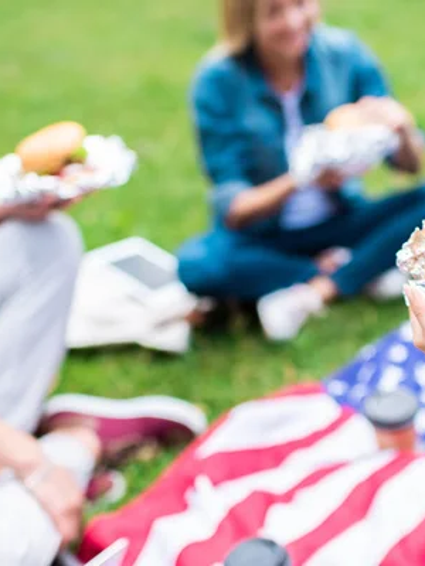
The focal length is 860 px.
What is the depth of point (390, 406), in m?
2.090
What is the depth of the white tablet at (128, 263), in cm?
348.2
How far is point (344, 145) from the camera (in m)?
2.902
